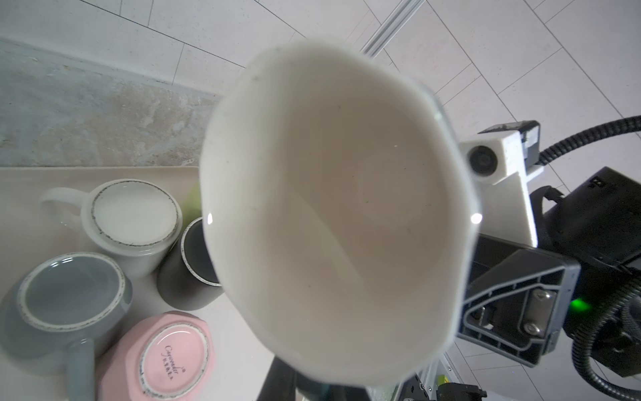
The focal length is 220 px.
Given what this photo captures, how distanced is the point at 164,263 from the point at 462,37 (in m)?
0.779

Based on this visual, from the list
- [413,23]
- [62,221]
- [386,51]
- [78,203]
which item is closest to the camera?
[78,203]

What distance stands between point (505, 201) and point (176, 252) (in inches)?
11.34

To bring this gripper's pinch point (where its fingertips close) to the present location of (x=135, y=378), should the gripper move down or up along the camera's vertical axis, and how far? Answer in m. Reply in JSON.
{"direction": "down", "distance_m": 0.053}

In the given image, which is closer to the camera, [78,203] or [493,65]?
[78,203]

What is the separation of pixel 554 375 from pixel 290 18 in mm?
1002

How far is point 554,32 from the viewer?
47.4 cm

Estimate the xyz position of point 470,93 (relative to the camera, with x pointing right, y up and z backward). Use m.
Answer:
(0.410, 0.285, -0.568)

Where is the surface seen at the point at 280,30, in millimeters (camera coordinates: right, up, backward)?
(-64, 381, -498)

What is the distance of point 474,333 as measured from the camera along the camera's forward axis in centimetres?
13.7

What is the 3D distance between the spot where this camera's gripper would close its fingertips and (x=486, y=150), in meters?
0.169

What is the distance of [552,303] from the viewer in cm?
12.9

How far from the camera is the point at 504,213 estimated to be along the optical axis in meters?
0.162

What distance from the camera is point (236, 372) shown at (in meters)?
0.291

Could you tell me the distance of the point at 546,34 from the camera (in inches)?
18.90

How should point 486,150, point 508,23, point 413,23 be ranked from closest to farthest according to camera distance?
point 486,150
point 508,23
point 413,23

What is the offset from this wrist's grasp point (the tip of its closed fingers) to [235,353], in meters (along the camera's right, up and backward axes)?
(-0.098, -0.124, -0.207)

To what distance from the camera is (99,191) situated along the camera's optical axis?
0.690 ft

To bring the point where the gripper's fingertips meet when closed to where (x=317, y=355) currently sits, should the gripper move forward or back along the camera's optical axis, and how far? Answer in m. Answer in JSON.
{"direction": "back", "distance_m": 0.023}

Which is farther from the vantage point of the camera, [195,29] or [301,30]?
[301,30]

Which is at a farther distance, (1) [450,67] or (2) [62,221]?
(1) [450,67]

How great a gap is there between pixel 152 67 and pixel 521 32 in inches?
30.97

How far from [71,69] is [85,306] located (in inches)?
14.75

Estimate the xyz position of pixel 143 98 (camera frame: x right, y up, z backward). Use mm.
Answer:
(-291, 190, -394)

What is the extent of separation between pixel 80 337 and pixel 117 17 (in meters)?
0.434

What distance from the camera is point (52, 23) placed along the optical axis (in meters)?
0.317

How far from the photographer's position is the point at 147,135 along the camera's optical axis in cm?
36.5
